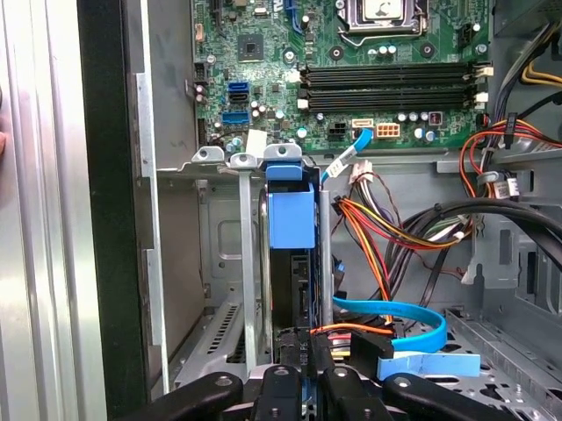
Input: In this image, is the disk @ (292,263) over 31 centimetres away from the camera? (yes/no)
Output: No.
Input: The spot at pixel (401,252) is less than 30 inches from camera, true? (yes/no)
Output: Yes.
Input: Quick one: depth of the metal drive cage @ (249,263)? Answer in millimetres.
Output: Somewhere near 169 millimetres.
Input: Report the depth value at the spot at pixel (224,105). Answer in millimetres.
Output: Somewhere near 298 millimetres.
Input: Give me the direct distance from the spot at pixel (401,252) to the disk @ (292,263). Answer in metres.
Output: 0.124 metres
